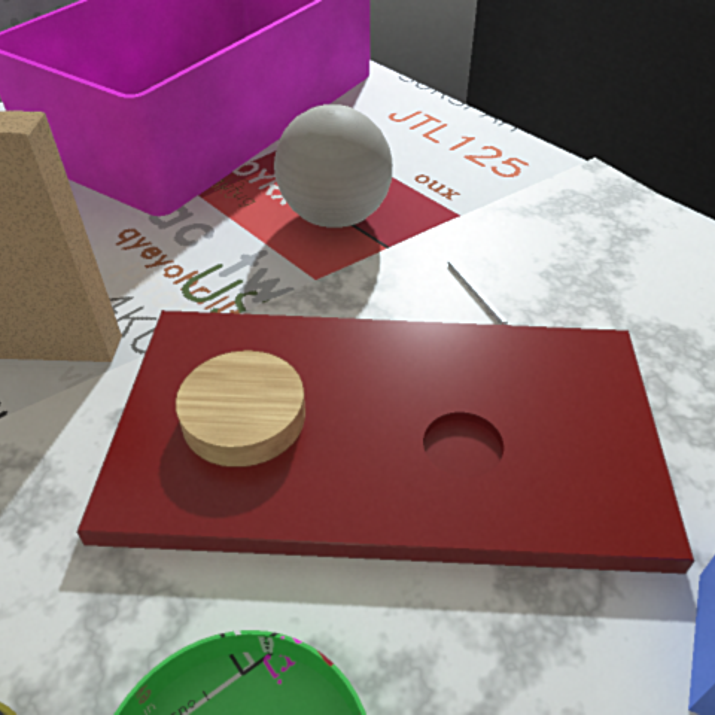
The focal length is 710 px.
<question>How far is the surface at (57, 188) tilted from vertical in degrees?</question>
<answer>0 degrees</answer>
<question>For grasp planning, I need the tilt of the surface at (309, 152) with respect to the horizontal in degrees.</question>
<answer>49 degrees</answer>
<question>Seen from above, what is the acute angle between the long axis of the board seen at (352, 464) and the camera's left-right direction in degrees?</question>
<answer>4 degrees</answer>
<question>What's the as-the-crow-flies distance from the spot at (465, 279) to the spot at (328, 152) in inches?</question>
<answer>3 inches</answer>
